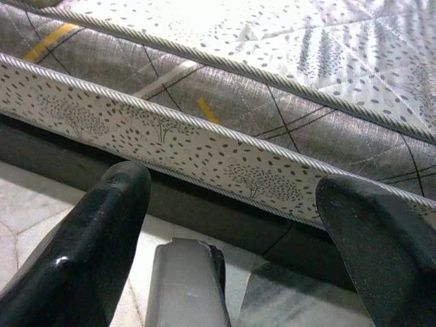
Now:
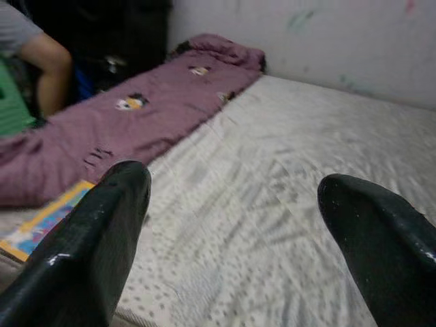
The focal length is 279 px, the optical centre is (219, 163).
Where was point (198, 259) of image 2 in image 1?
out of view
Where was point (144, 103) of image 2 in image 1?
out of view
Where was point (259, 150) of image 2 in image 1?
out of view
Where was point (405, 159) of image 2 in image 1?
out of view
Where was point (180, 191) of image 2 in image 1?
out of view
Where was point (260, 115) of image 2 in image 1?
out of view
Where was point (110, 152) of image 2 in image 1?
out of view
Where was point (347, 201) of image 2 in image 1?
on the gripper
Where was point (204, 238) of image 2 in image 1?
out of view
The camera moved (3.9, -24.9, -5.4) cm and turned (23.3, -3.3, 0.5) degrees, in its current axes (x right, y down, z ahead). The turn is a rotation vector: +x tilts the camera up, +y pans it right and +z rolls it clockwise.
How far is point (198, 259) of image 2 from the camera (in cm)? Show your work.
Match in image 1: out of view, so can't triangulate
Depth by eye ≈ 48.1 cm
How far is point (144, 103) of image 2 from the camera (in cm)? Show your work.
Match in image 1: out of view, so can't triangulate
Depth by eye ≈ 94.5 cm
